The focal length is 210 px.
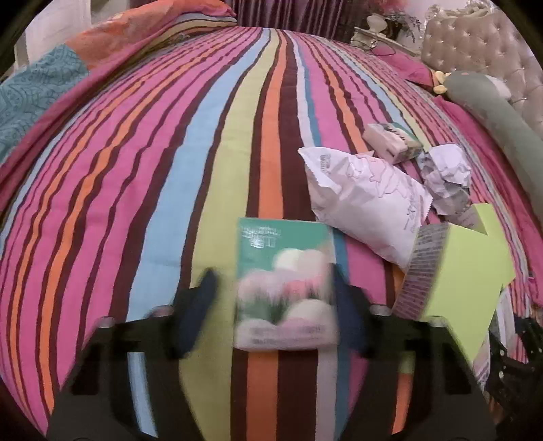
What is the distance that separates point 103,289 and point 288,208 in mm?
142

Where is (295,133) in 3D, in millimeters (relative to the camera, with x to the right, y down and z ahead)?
(24, -86, 193)

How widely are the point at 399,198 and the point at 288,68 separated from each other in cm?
32.9

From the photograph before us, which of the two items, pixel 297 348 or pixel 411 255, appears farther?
pixel 411 255

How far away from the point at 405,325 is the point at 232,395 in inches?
3.65

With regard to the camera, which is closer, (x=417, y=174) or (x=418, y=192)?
(x=418, y=192)

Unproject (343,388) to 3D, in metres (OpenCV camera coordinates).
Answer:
(0.042, 0.098, 0.088)

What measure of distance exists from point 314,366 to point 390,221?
0.320 ft

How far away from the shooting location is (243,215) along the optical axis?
0.456 feet

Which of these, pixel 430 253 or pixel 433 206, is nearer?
pixel 430 253

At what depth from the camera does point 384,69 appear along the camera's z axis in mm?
538

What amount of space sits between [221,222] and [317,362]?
106mm

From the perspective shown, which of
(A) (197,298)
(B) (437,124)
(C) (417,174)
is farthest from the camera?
(B) (437,124)

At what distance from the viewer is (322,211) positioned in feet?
0.44

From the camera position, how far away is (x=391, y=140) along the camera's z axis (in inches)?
7.23

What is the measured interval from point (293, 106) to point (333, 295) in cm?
21.7

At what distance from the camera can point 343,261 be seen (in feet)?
0.43

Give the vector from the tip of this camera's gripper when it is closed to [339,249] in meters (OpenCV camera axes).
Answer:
(0.046, -0.015, 0.004)

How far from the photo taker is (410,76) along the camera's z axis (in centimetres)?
51.6

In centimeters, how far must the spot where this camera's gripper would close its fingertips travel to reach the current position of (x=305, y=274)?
3.6

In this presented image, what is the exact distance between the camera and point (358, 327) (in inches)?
2.74

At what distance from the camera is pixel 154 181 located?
0.15 m

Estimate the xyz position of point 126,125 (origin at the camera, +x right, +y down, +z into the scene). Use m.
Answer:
(-0.170, -0.112, 0.182)

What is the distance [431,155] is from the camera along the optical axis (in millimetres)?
154

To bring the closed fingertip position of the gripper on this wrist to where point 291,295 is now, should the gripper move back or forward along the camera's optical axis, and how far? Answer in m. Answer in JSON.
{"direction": "back", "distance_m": 0.036}

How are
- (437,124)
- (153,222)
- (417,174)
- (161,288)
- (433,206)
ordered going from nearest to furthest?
(161,288) → (153,222) → (433,206) → (417,174) → (437,124)

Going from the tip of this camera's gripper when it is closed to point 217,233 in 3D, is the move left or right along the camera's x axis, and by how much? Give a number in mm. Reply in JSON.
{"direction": "left", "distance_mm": 34}
